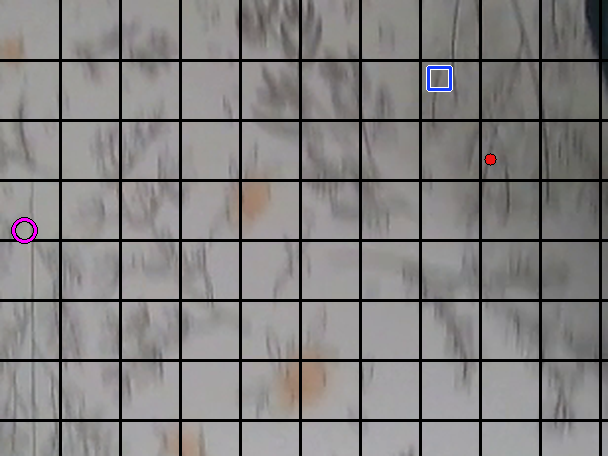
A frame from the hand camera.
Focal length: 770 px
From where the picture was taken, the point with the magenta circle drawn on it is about 28 centimeters away.
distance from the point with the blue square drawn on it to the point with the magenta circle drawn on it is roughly 16 centimeters
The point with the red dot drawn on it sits 21 centimeters from the camera.
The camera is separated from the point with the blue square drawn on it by 22 centimeters.
